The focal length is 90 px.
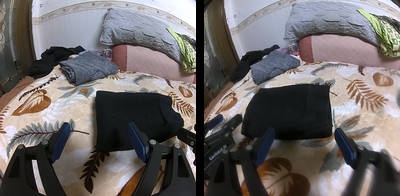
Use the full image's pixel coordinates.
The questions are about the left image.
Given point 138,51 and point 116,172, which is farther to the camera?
point 138,51

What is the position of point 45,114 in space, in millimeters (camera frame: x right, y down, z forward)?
(-150, 47, 232)

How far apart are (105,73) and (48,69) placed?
1.082 feet

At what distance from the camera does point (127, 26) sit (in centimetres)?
42.4

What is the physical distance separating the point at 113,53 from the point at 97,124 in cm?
51.8

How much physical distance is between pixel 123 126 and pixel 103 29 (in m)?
0.576

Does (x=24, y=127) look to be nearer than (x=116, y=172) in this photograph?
No

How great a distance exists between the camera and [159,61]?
476 millimetres

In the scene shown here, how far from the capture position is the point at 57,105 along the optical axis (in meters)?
0.265

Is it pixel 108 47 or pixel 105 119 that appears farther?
pixel 108 47

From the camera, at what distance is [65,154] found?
153 mm

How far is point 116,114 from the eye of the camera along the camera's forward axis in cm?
18.6

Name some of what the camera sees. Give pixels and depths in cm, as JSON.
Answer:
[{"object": "black pants", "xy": [133, 116], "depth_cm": 18.6}, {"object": "bed", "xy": [50, 108], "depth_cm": 25.3}]

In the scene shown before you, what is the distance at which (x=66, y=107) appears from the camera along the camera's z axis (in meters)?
0.246

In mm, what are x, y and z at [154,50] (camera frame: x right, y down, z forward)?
(372, -313, 475)

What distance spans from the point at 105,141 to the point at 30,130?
0.188m

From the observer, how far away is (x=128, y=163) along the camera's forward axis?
13.8 centimetres

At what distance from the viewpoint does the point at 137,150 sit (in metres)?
0.072
